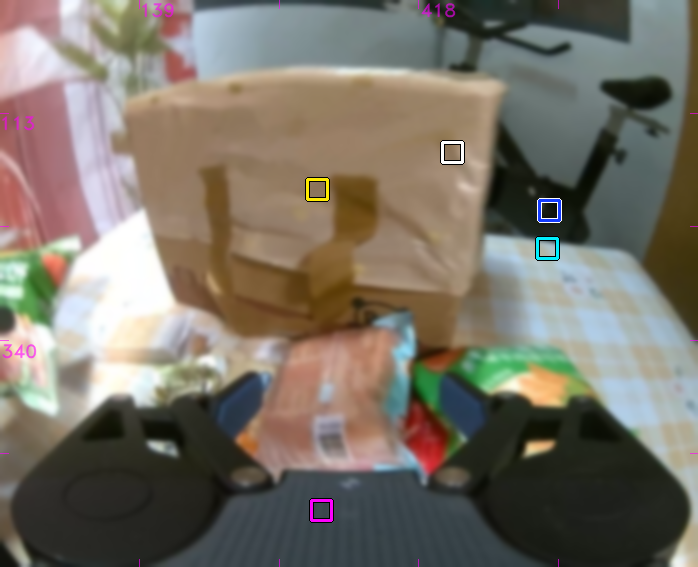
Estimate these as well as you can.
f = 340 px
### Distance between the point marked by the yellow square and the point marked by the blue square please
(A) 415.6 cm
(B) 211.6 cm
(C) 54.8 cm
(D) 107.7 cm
D

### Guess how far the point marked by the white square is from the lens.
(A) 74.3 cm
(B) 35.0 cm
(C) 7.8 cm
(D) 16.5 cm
D

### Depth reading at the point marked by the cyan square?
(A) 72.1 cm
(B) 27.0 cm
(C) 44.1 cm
C

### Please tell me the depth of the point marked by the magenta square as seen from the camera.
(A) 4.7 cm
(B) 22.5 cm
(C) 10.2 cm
A

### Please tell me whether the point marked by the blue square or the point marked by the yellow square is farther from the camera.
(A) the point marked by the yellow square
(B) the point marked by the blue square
B

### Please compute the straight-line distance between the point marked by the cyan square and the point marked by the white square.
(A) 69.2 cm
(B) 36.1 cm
B

